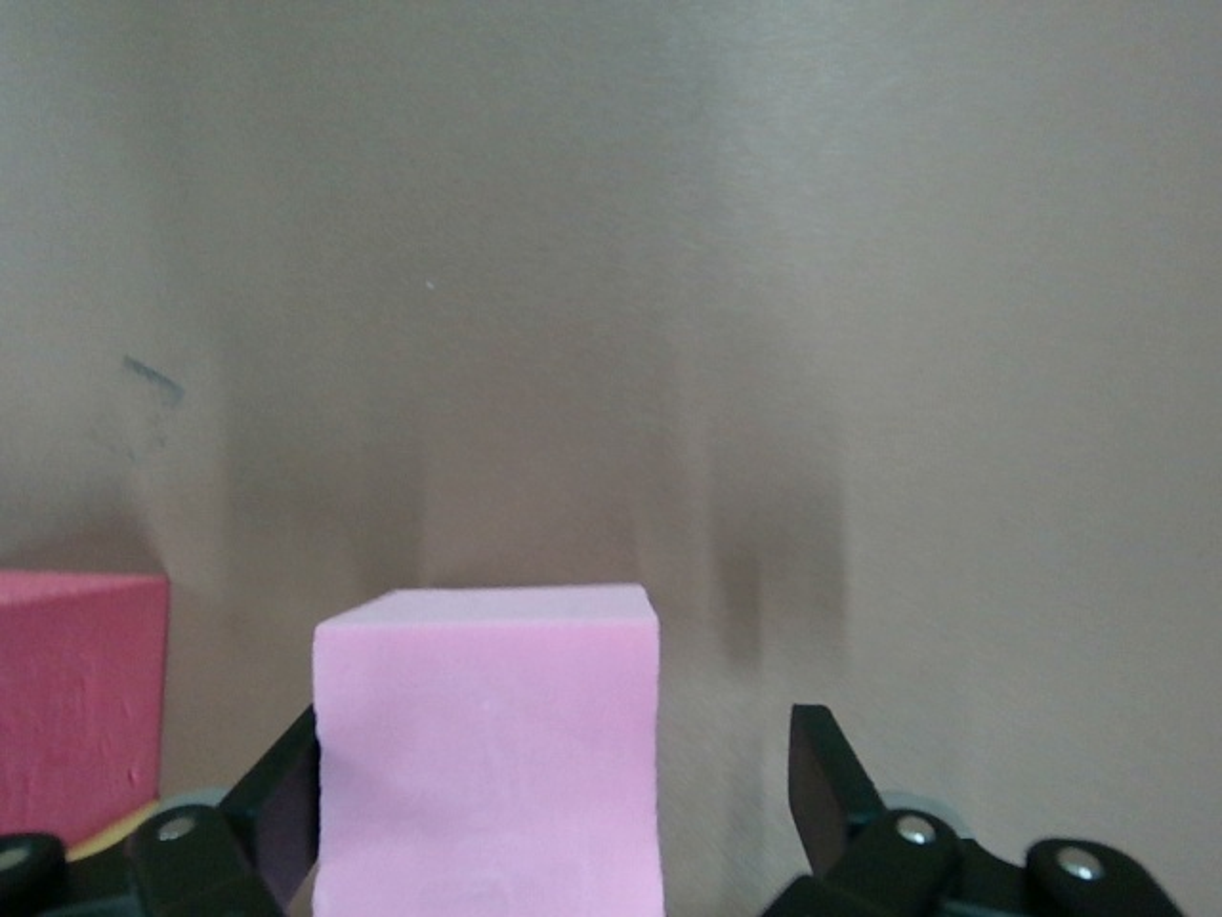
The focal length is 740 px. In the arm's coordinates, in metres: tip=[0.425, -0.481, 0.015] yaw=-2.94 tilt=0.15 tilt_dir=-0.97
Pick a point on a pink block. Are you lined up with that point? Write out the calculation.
Pink block: at (487, 747)
Where the gripper would land: (570, 746)
Error right in the image: about -0.010 m
Error up in the image: about 0.012 m
Image right, in the arm's axes = (cos(yaw), sin(yaw)) = (cos(-2.94), sin(-2.94)) = (-0.980, -0.200)
Image up, in the arm's axes = (-sin(yaw), cos(yaw)) = (0.200, -0.980)
Move = error right * image right + error up * image up = -0.010 * (-0.980, -0.200) + 0.012 * (0.200, -0.980) = (0.012, -0.010) m
Goal = tip + move = (0.425, -0.481) + (0.012, -0.010) = (0.437, -0.491) m
Length of the move = sqrt(0.012^2 + (-0.010)^2) = 0.016 m
Lined up (within 0.02 m)? 0.016 < 0.02, so yes
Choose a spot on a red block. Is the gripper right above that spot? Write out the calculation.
Red block: at (75, 709)
Where the gripper would land: (570, 746)
Error right in the image: about -0.112 m
Error up in the image: about 0.010 m
Image right, in the arm's axes = (cos(yaw), sin(yaw)) = (cos(-2.94), sin(-2.94)) = (-0.980, -0.200)
Image up, in the arm's axes = (-sin(yaw), cos(yaw)) = (0.200, -0.980)
Move = error right * image right + error up * image up = -0.112 * (-0.980, -0.200) + 0.010 * (0.200, -0.980) = (0.112, 0.013) m
Goal = tip + move = (0.425, -0.481) + (0.112, 0.013) = (0.537, -0.468) m
Length of the move = sqrt(0.112^2 + 0.013^2) = 0.113 m
Lined up (within 0.02 m)? 0.113 >= 0.02, so no
